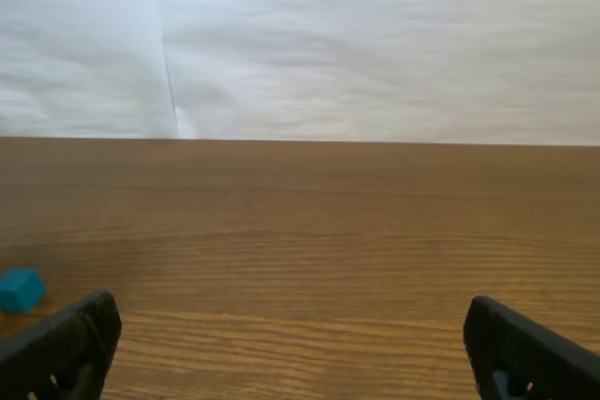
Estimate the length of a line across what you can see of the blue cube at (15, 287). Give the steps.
Actual size ≈ 3.7 cm
Endpoints: (4, 274), (33, 306)
Size in pixels = sqrt((33 - 4)^2 + (306 - 274)^2) = 43 px
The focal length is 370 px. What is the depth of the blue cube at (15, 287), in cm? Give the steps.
Distance = focal length * actual size / size in pixels = 370 * 3.7 / 43 = 31.8 cm
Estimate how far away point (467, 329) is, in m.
0.10
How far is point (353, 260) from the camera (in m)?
0.38
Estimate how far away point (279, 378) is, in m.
0.27
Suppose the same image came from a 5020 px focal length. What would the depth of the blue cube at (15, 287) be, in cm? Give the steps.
Distance = focal length * actual size / size in pixels = 5020 * 3.7 / 43 = 432.0 cm
